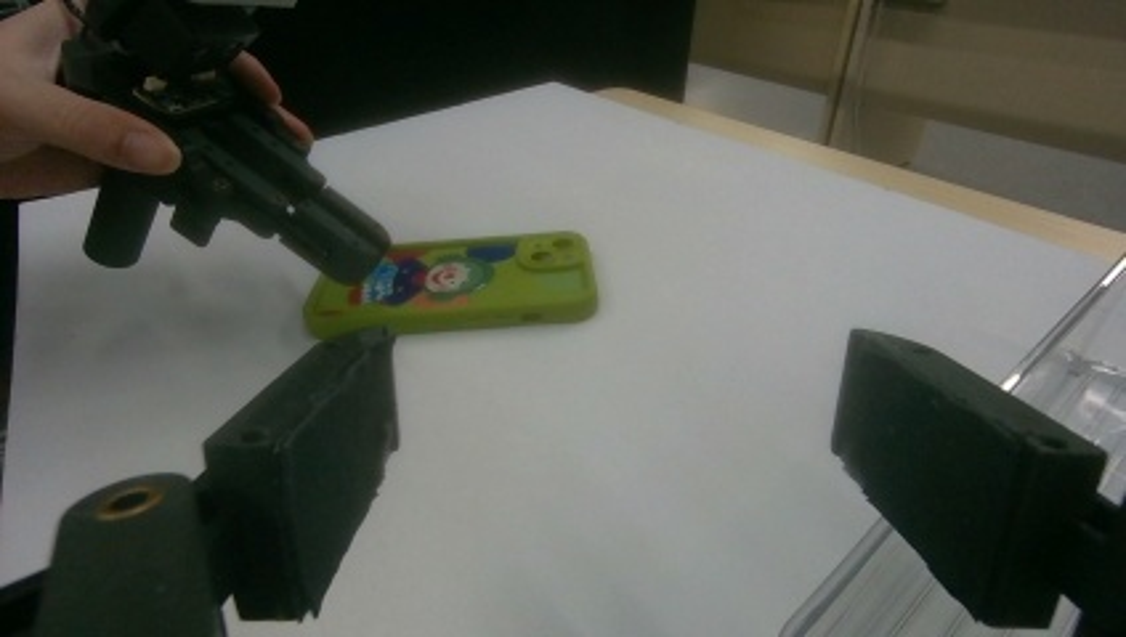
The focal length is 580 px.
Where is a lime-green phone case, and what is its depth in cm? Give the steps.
Position in the image: (495, 282)
Endpoints: (310, 295), (594, 275)
Size in the image = √((594 - 310)² + (295 - 275)²) = 285 px
Real size ≈ 15.0 cm
Distance = focal length · real size / size in the image = 580 · 15.0 / 285 = 30.5 cm
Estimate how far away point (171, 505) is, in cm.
5.9
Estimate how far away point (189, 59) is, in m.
0.238
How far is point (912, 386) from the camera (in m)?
0.081
